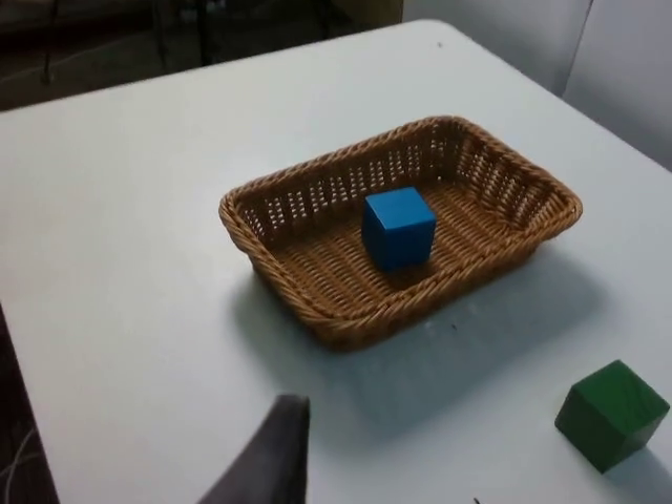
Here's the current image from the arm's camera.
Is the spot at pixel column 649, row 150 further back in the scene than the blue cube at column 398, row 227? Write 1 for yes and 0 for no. 1
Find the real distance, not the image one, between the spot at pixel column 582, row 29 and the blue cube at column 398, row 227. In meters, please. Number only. 0.499
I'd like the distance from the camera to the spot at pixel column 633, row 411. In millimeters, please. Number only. 455
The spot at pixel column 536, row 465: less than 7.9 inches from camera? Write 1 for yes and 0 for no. 0
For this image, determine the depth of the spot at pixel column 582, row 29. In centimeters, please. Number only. 86.4
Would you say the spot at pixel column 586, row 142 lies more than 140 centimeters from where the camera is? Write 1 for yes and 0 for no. 0
